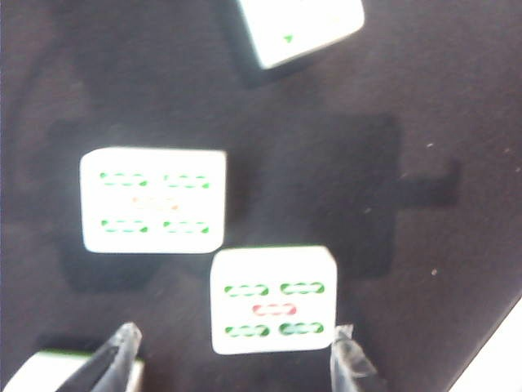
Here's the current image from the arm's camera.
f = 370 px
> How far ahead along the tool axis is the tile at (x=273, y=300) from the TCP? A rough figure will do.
It's 3 centimeters.
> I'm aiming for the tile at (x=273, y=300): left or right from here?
Right, judging by the image.
